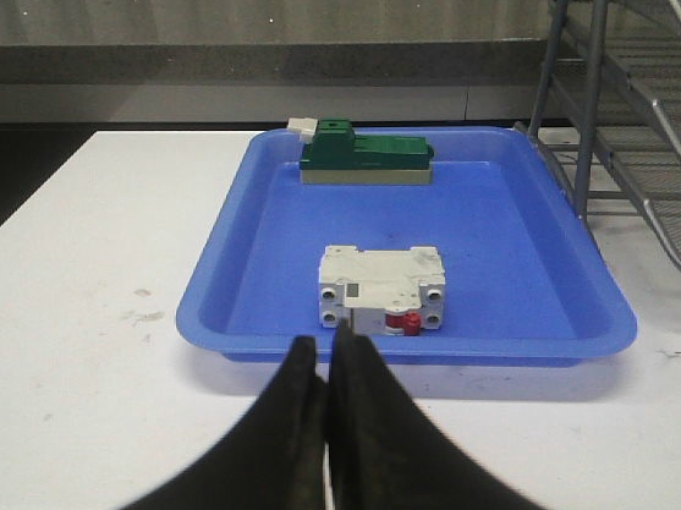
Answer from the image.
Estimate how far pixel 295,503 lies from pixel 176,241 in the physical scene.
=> 16.8 in.
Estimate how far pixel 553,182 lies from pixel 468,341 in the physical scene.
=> 8.3 in.
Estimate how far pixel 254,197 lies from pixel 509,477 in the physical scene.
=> 11.9 in.
